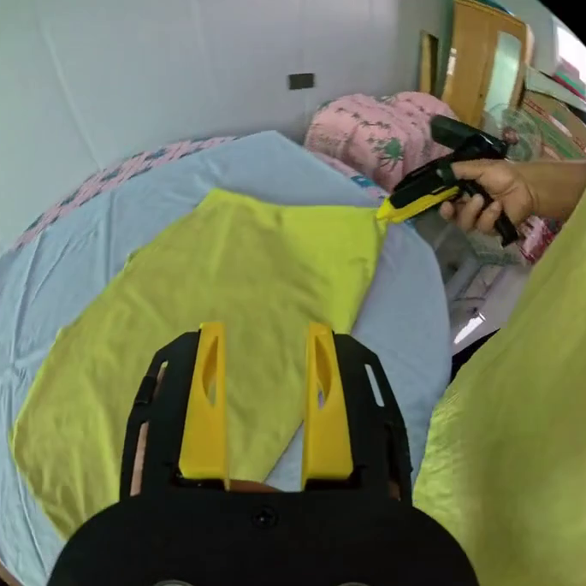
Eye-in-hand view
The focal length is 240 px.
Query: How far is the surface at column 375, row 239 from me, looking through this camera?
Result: Depth: 20.7 in.
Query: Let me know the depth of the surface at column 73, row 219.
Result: Approximately 24.6 in.
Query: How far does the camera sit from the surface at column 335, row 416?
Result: Close to 2.9 in.
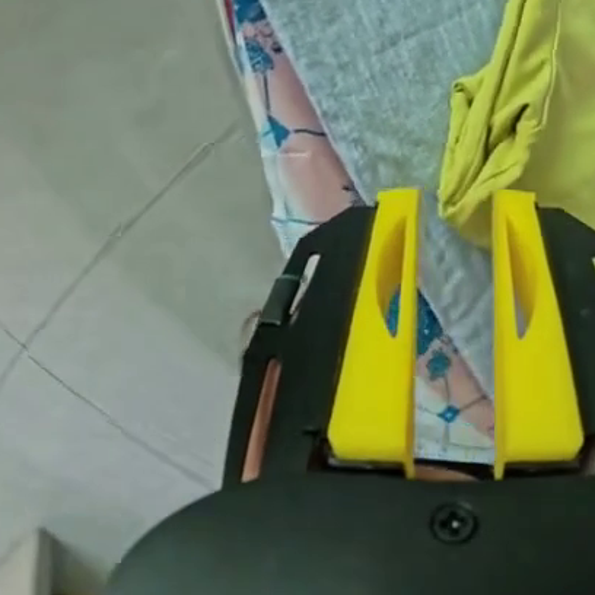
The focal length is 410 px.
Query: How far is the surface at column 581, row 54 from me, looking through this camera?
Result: Depth: 10.1 in.
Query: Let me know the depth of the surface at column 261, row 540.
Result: Approximately 2.3 in.
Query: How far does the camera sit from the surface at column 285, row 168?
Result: Close to 8.1 in.
